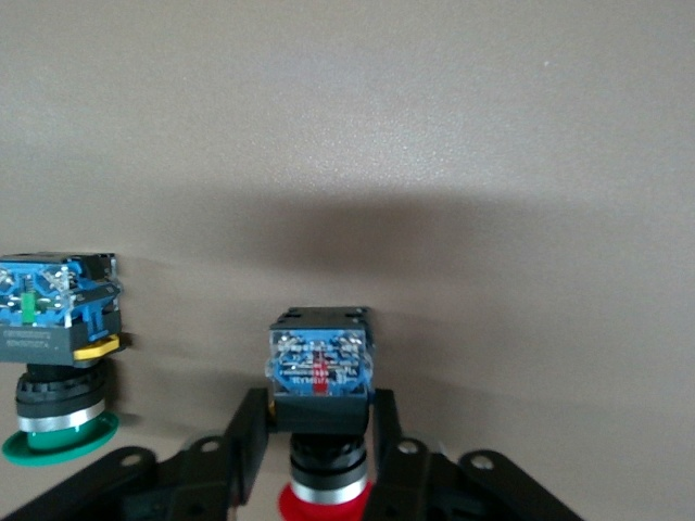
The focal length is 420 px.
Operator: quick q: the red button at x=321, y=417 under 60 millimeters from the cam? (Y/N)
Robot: N.
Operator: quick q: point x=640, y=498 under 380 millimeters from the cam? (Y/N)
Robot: Y.
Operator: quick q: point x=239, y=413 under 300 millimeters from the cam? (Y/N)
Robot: Y.
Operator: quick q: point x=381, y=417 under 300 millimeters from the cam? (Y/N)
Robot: Y.
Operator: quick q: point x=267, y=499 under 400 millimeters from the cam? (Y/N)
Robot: Y.
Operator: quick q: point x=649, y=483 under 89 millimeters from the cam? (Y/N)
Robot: N.
